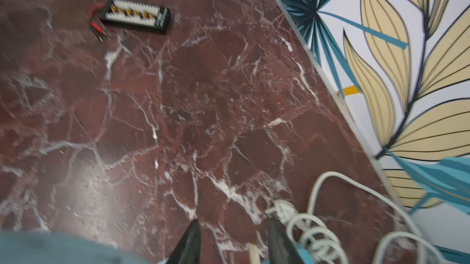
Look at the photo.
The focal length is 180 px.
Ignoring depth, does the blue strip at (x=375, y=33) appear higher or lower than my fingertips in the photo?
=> higher
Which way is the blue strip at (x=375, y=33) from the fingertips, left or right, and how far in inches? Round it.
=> right by 11
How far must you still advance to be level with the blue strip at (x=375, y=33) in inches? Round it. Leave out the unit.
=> 13
